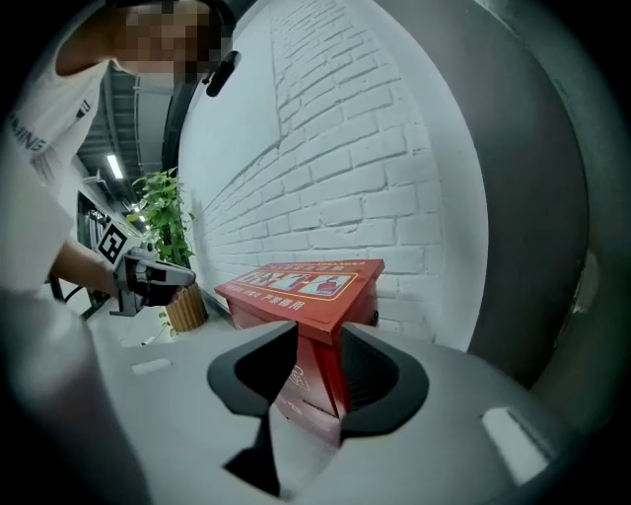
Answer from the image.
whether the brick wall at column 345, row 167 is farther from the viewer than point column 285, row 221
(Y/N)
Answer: N
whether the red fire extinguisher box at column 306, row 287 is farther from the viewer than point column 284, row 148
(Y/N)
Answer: N
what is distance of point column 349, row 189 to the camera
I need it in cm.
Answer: I'd estimate 33.1 cm.
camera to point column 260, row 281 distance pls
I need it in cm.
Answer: Somewhere near 30.1 cm.
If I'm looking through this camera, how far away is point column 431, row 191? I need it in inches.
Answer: Its depth is about 9.1 in.
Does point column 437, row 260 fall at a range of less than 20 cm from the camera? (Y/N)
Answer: N
